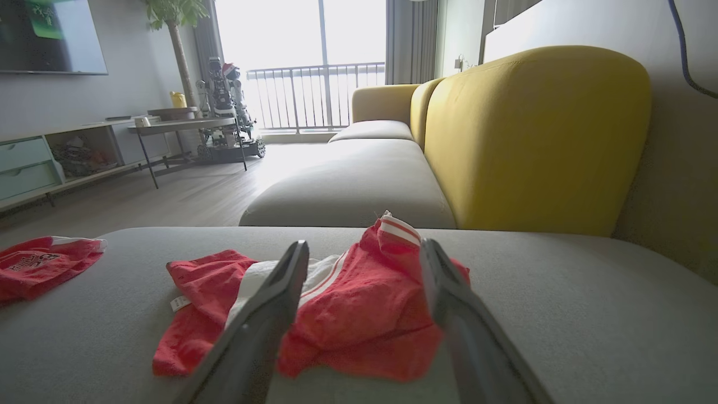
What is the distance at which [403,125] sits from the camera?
7.248 ft

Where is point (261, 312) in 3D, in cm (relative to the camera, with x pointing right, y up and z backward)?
(-2.5, -2.9, -7.3)

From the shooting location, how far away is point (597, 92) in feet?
1.515

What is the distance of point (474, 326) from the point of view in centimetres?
6.7

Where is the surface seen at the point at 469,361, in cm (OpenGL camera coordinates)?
(2.5, -3.7, -6.3)

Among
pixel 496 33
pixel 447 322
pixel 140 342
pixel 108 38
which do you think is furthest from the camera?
pixel 108 38

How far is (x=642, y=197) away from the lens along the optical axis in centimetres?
50.3

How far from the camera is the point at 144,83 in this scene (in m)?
2.661

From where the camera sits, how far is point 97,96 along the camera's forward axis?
2.236 m

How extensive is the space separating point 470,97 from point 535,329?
554 mm

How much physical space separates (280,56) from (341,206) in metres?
3.490

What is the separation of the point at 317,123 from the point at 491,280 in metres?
3.714

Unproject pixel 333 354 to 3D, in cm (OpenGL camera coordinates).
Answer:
(-2.1, -12.8, -23.1)

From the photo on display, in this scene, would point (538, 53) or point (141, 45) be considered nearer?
point (538, 53)

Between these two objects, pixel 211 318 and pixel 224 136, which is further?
pixel 224 136

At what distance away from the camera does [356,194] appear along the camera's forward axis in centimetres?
73.6

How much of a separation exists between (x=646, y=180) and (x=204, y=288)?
0.741m

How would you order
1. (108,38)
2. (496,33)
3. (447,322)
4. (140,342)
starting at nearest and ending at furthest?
(447,322)
(140,342)
(496,33)
(108,38)

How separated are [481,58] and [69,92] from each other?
2.959 meters

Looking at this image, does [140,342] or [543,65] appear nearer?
[140,342]

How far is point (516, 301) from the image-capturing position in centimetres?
30.8

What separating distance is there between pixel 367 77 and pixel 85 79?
9.013 feet

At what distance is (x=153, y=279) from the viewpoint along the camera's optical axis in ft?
1.222
